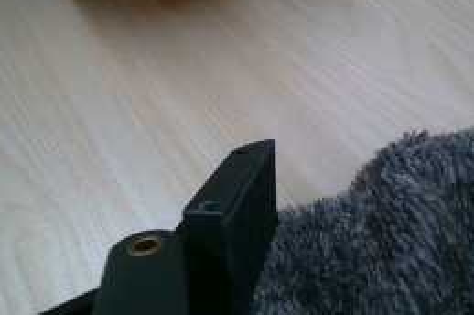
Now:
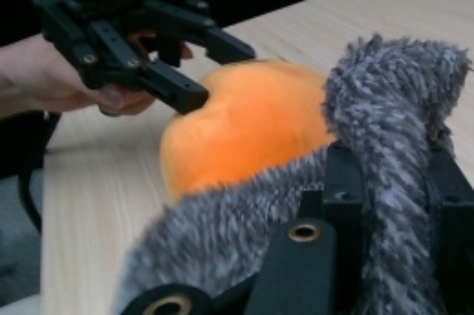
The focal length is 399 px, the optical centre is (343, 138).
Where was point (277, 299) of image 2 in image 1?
on the gripper
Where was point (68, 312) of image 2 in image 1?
out of view
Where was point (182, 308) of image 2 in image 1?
on the gripper
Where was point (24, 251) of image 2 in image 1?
out of view
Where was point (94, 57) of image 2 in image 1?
out of view
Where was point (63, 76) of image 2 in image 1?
out of view
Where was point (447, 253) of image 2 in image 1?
on the gripper
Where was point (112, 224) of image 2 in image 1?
out of view
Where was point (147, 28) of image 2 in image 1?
out of view
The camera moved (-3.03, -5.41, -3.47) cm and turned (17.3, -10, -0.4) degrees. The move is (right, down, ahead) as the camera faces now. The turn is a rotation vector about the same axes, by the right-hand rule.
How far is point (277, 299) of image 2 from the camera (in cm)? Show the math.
Match in image 1: it moves with the camera, so can't triangulate
Depth by eye ≈ 5.5 cm
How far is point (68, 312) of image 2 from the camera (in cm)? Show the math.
Match in image 1: out of view, so can't triangulate
Depth by eye ≈ 23.8 cm
